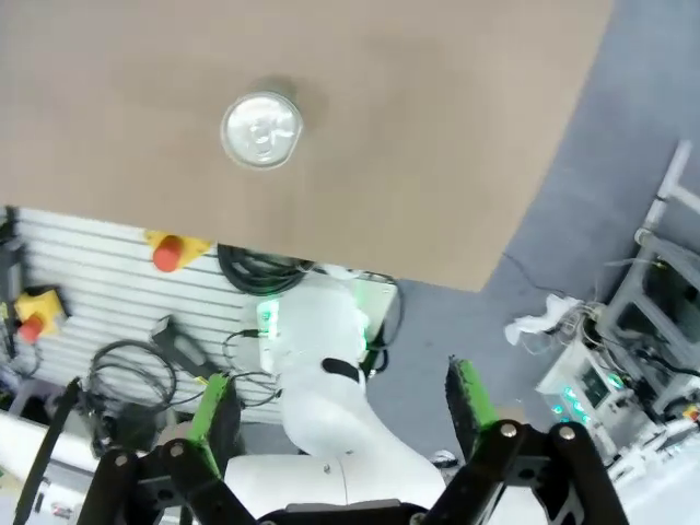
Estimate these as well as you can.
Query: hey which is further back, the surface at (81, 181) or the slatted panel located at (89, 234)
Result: the slatted panel located at (89, 234)
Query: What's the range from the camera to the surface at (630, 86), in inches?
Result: 47.6 inches
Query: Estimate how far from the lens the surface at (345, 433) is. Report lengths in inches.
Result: 16.1 inches
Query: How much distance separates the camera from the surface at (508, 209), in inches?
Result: 17.8 inches
